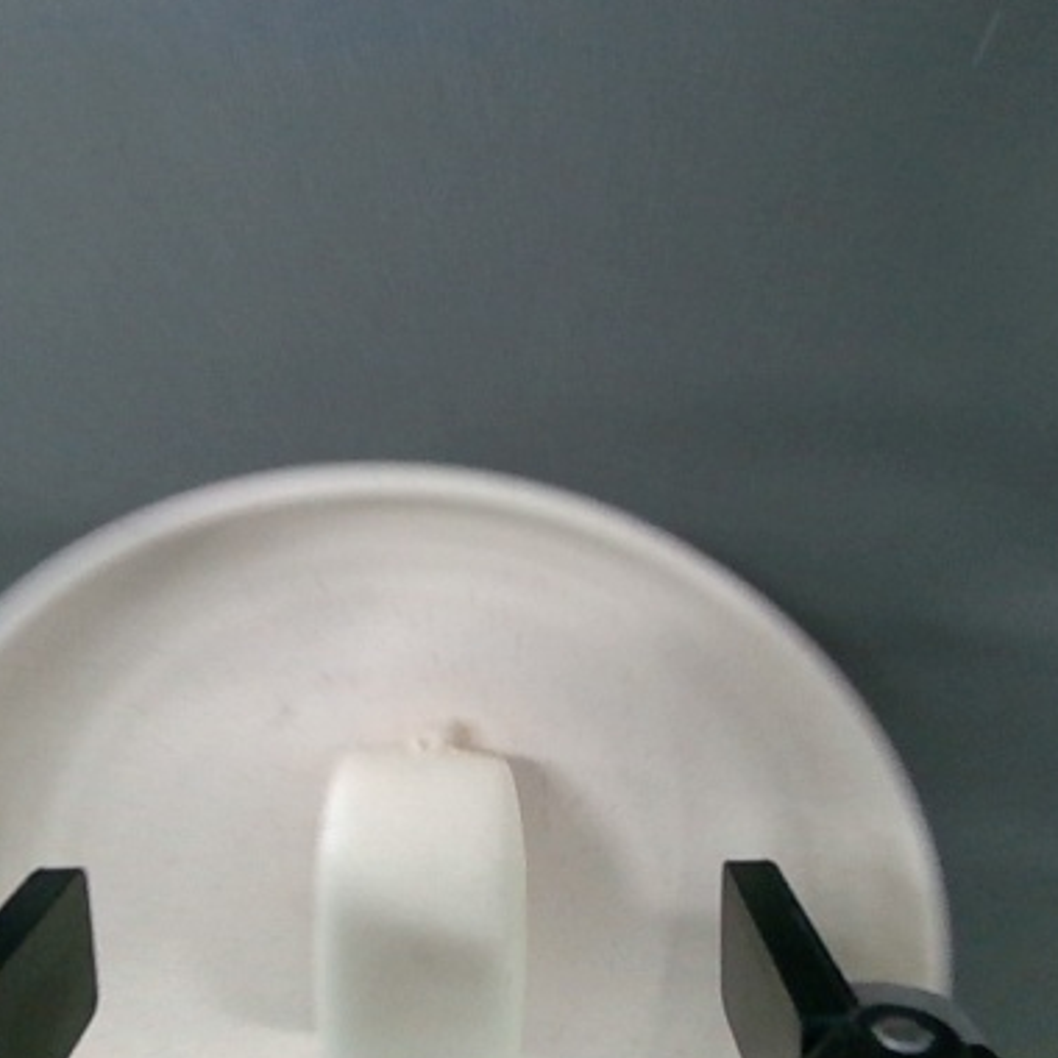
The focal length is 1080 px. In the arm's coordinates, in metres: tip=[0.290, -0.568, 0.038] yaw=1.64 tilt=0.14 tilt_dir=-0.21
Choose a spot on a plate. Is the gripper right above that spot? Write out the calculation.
Plate: pixel (140, 722)
Where the gripper would land: (413, 923)
Gap right in the image ~ -0.055 m
Gap up in the image ~ 0.016 m
Image right, in the arm's axes = (cos(yaw), sin(yaw)) = (cos(1.64), sin(1.64)) = (-0.069, 0.998)
Image up, in the arm's axes = (-sin(yaw), cos(yaw)) = (-0.998, -0.069)
Move = gap right * image right + gap up * image up = -0.055 * (-0.069, 0.998) + 0.016 * (-0.998, -0.069) = (-0.012, -0.056) m
Target = tip + move = (0.290, -0.568) + (-0.012, -0.056) = (0.278, -0.624) m
Length of the move = sqrt((-0.012)**2 + (-0.056)**2) = 0.057 m
Lined up (within 0.02 m)? 0.057 >= 0.02, so no
